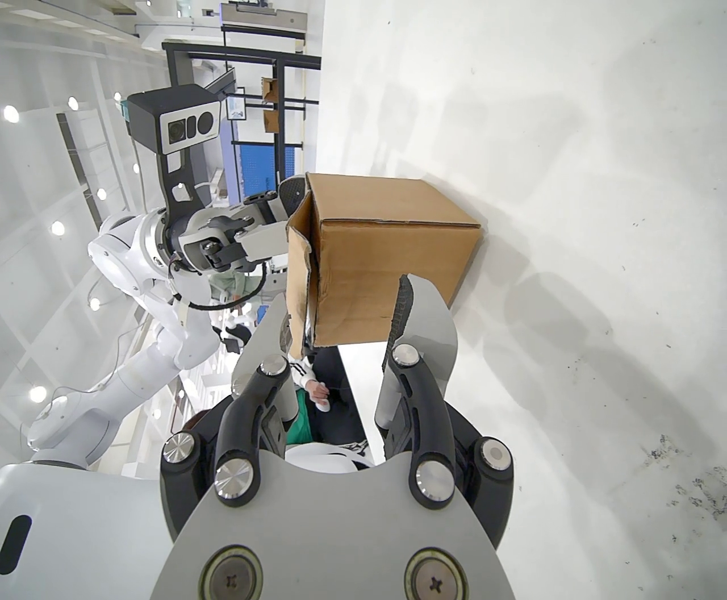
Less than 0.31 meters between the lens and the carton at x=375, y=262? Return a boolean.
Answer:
True
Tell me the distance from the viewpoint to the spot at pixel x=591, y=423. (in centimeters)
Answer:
Around 9.0 centimeters.
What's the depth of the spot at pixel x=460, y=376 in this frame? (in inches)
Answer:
Around 6.6 inches.
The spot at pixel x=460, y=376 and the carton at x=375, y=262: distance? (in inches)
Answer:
Around 3.7 inches.
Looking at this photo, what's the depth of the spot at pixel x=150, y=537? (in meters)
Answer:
Around 0.337 meters.
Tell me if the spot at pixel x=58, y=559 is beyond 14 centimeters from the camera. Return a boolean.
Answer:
True
